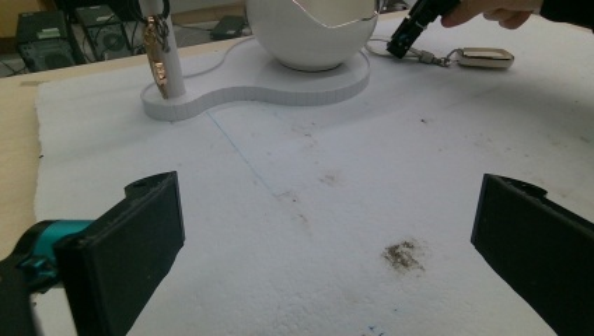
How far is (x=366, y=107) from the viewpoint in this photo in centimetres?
30.6

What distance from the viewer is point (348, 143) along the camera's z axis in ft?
0.85

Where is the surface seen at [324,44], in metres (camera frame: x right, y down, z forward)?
(0.025, -0.116, 0.283)

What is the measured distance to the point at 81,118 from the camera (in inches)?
10.70

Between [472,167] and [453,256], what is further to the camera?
[472,167]

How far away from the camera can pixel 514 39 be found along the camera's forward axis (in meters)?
0.48

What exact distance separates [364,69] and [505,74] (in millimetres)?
189

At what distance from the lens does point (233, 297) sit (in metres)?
0.16

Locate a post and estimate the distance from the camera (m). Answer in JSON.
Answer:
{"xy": [166, 66], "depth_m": 0.260}

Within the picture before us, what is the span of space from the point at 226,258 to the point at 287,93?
6.90 inches

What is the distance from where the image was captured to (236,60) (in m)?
0.34

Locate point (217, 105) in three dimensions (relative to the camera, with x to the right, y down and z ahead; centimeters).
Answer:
(-7.7, -6.1, 29.5)

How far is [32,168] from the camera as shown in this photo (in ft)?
0.80

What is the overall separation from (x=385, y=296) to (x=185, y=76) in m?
0.27

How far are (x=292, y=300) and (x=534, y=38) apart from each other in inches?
22.76

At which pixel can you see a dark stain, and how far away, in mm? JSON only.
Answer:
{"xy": [402, 255], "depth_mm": 181}

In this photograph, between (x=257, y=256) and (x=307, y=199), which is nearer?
(x=257, y=256)

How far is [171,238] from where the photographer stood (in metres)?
0.09

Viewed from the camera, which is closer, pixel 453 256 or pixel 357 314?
pixel 357 314
